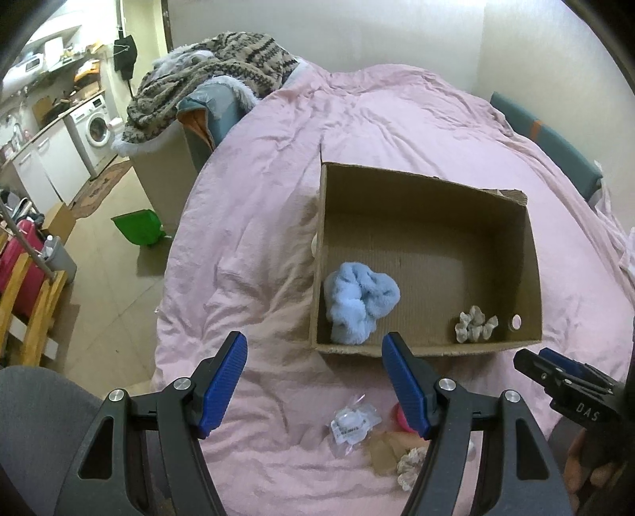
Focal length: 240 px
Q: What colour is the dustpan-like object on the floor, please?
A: It is green.
Q: Find the distance between pixel [260, 77] and the box at [320, 246]. Measure in cm.
A: Roughly 63.9 cm
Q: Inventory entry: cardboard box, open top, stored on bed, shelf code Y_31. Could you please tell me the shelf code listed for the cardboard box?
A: The shelf code is Y_31.
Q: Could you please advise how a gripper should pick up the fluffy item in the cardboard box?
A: Close the jaws gently around a thick fold of the soft fabric and lift it slowly clear of the box's sides.
Q: Can you tell me whether pixel [145, 122] or pixel [277, 360] is closer to the camera?
A: Pixel [277, 360]
Q: Of the box at [320, 246] and pixel [202, 384], which is a longer way from the camera?
A: The box at [320, 246]
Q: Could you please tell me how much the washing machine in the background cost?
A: I'm sorry, but I can't tell the washing machine's price from the photo.
